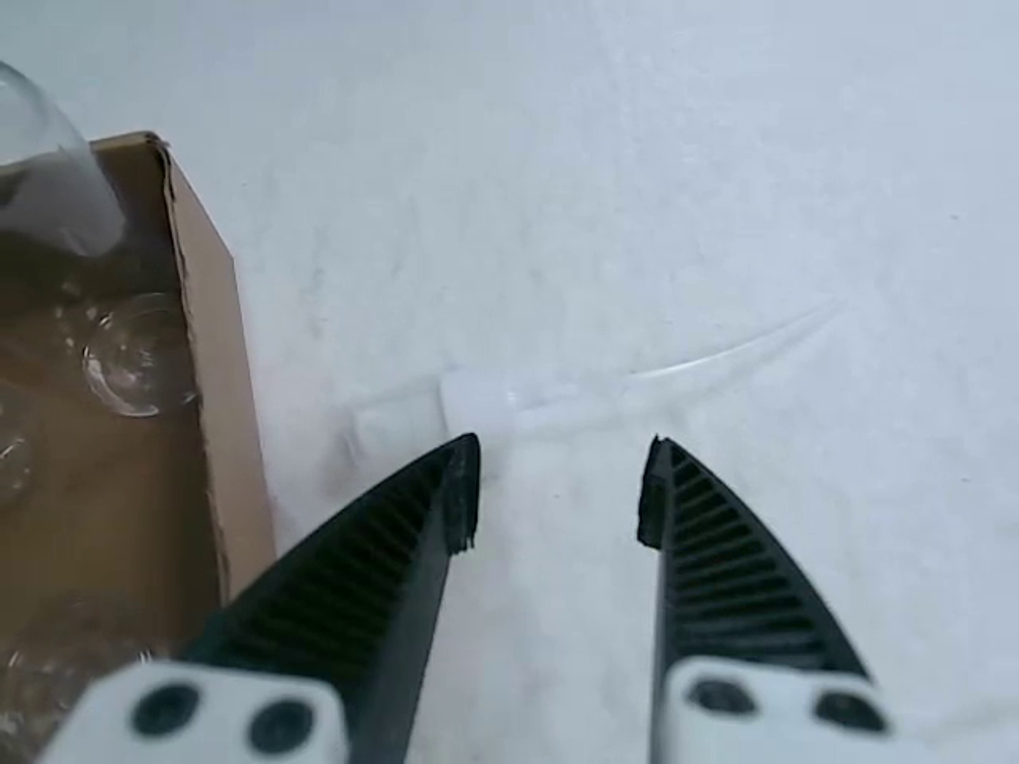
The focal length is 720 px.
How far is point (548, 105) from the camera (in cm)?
26.7
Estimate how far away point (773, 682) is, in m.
0.082
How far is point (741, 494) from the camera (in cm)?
19.9
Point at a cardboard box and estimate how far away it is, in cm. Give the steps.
Location: (147, 510)
Edges: (136, 134), (136, 602)
Span in pixels = 602 - 134 = 468 px
Real span ≈ 11.7 cm
Distance from the camera = focal length · real span / span in pixels = 720 · 11.7 / 468 = 18.0 cm
